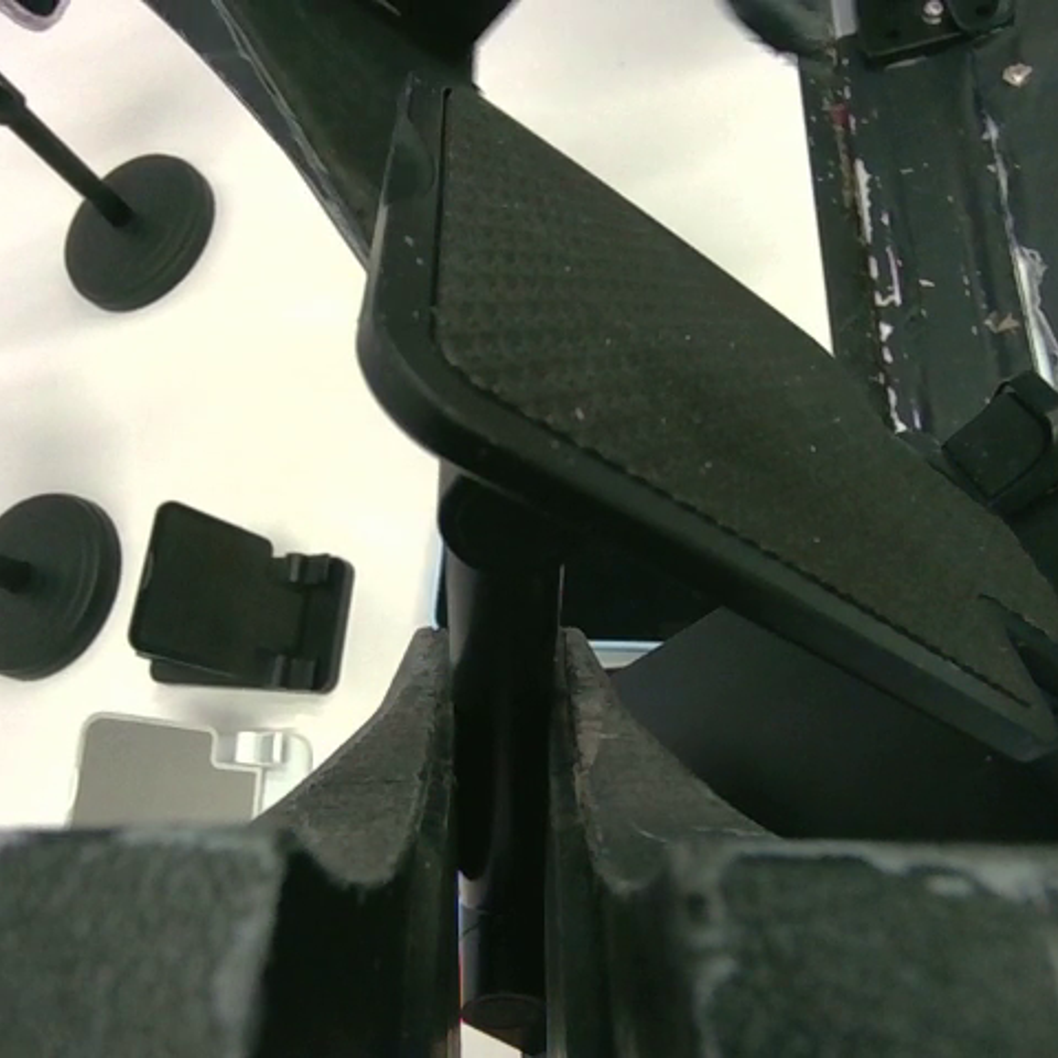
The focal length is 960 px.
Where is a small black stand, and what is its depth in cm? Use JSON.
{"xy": [243, 611], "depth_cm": 45.0}
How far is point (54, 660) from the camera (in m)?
0.534
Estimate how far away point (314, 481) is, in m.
0.519
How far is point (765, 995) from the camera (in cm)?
3.1
